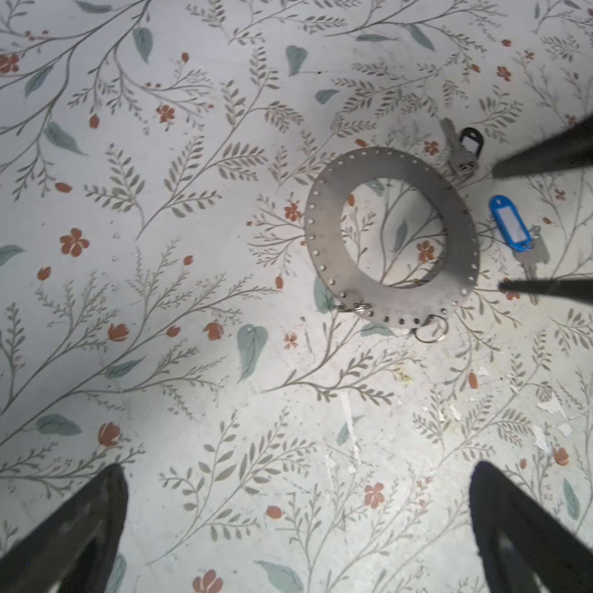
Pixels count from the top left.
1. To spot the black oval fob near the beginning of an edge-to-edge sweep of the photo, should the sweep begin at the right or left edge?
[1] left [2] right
[2] right
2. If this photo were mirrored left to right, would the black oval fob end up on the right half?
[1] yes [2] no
[2] no
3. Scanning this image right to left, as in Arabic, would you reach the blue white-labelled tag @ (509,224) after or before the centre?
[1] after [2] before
[2] before
